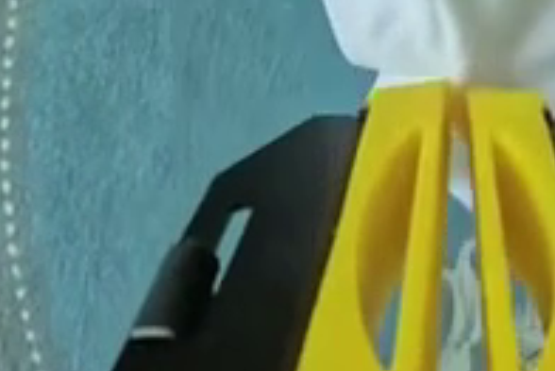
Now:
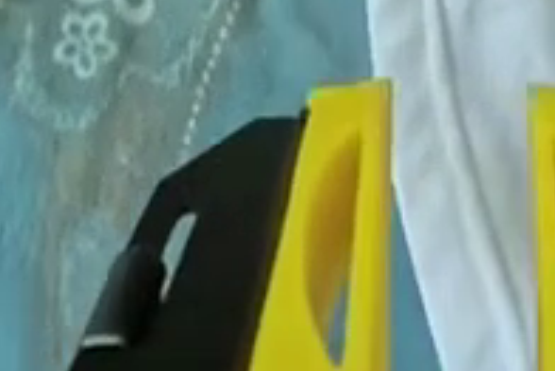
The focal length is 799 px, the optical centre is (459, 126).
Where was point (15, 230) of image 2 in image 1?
out of view
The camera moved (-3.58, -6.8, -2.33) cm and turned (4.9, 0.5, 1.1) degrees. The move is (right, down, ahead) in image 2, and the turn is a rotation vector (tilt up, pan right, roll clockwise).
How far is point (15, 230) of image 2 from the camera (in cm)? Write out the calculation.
Same point in image 1: out of view, so can't triangulate
Depth ≈ 20.0 cm
